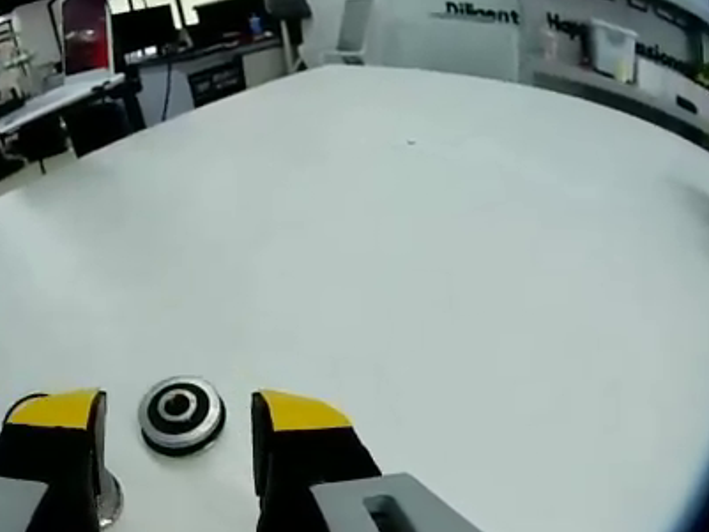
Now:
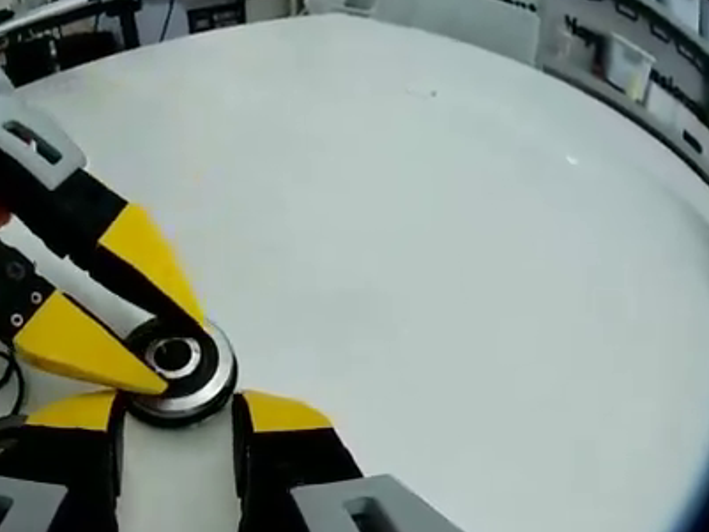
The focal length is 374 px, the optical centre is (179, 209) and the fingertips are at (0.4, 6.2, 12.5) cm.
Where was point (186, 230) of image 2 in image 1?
[200, 301]
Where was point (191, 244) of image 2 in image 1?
[200, 315]
